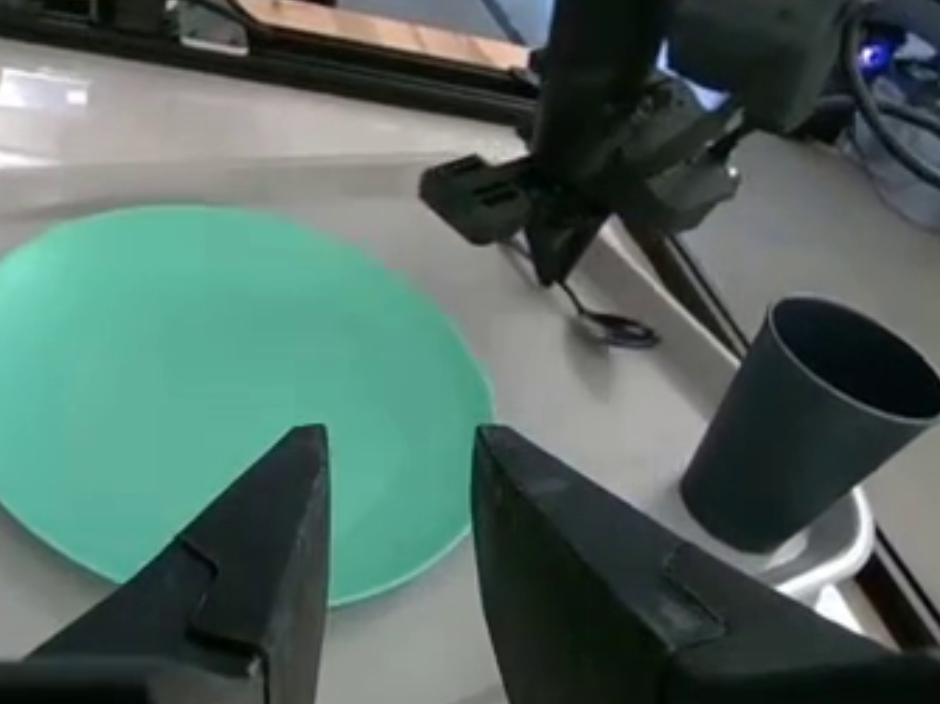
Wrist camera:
<question>how long is the cup at 834,396 actually, not in the image
Give it in millimetres.</question>
<answer>118 mm</answer>
<question>Please check if the cup at 834,396's width goes beyond 56 mm. True or false?</question>
<answer>True</answer>
<question>For this image, determine the depth of the cup at 834,396. Give it in millimetres.</question>
<answer>363 mm</answer>
